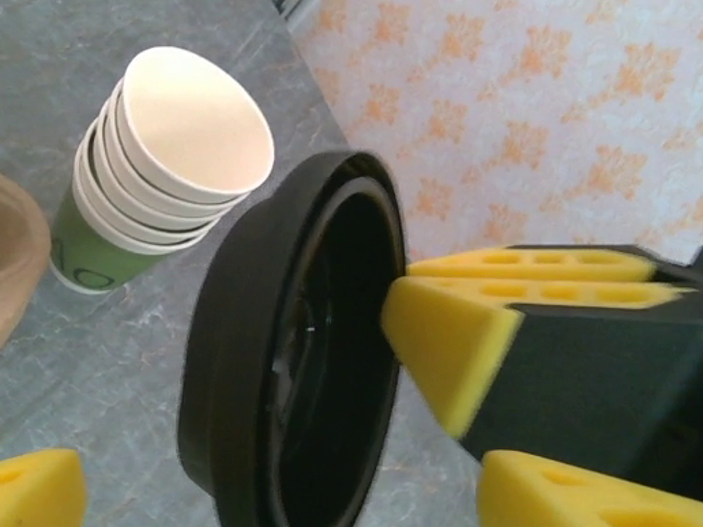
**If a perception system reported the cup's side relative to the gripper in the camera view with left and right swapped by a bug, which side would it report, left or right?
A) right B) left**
A

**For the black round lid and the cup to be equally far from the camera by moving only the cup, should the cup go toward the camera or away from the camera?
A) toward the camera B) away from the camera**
A

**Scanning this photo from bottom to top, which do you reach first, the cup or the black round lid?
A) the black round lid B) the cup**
A

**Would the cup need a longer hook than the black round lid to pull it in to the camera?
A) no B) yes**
B

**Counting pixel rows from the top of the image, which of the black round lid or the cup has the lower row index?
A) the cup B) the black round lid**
A

